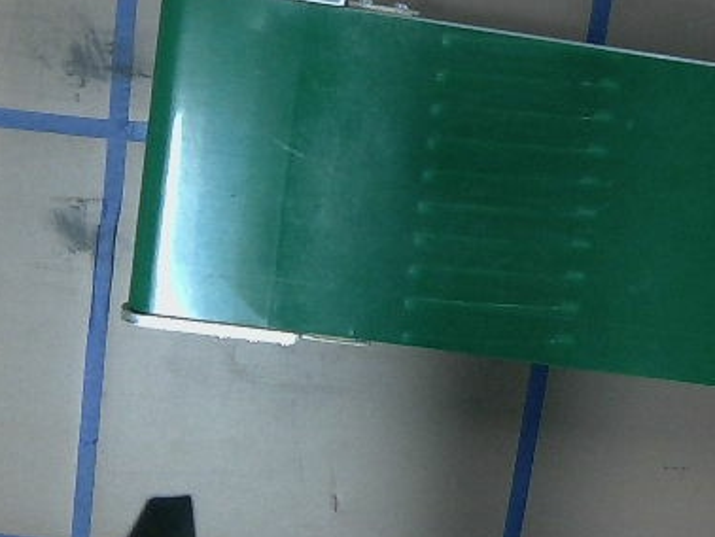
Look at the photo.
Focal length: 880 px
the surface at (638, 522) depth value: 51.0 cm
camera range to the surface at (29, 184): 46.4 cm
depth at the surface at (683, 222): 39.8 cm
